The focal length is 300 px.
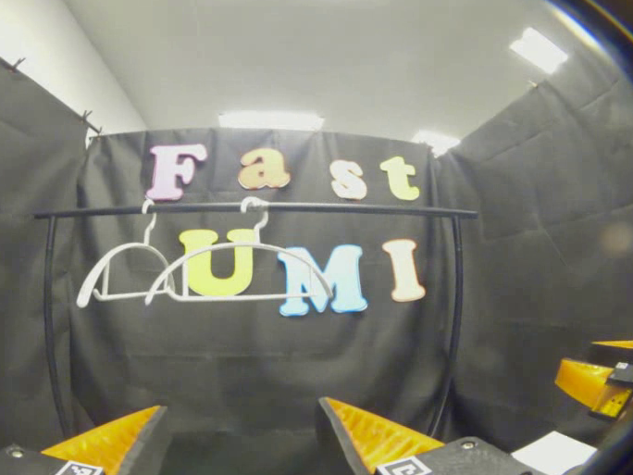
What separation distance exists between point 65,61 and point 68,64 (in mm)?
51

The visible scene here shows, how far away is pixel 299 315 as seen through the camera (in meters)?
1.090

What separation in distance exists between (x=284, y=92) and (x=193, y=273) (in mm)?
2162

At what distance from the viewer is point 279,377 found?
0.999 m

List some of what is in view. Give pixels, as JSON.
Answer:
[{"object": "black rail", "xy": [297, 209]}]

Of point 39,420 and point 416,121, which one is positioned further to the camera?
point 416,121

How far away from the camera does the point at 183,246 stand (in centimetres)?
113.2

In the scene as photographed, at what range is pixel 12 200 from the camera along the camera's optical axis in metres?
0.650

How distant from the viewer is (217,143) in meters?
1.290

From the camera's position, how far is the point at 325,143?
54.20 inches

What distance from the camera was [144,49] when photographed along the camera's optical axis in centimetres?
161.9

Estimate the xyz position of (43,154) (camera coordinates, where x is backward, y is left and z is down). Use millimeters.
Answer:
(-818, 1134, -456)

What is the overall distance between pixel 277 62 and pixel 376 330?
2291mm

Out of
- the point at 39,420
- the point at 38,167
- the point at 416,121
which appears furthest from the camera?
the point at 416,121

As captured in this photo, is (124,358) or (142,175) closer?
(124,358)

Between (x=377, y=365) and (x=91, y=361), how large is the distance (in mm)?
1176

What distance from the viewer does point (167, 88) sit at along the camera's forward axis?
7.099ft

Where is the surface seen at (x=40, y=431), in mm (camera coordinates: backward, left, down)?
(-503, 1007, 885)
